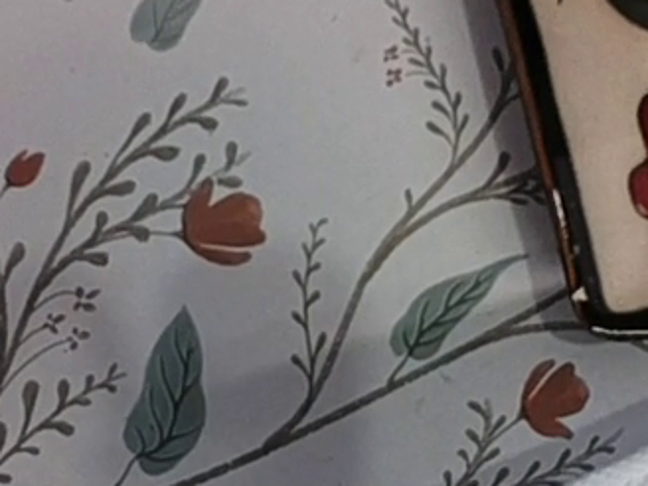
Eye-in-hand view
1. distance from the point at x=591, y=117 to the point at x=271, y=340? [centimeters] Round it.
7 centimeters
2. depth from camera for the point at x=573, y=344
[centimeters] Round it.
13 centimeters
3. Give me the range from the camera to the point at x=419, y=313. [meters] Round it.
0.13 meters
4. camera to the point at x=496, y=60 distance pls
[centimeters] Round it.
14 centimeters
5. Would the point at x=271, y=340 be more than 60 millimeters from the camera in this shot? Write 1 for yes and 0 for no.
1
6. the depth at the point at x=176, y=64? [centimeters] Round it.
13 centimeters
